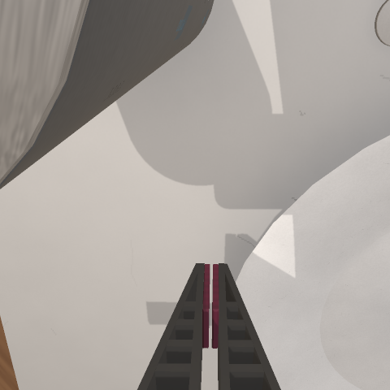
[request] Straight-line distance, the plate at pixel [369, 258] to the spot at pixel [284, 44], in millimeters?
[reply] 112 mm.
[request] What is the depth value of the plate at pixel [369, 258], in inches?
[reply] 6.7 in.
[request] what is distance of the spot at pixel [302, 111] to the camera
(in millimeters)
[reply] 145 mm.
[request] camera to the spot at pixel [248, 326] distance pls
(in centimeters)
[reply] 8.6 cm.
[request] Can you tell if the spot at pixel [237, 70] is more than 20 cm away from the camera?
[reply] Nope.
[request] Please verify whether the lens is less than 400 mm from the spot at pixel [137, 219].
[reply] Yep.
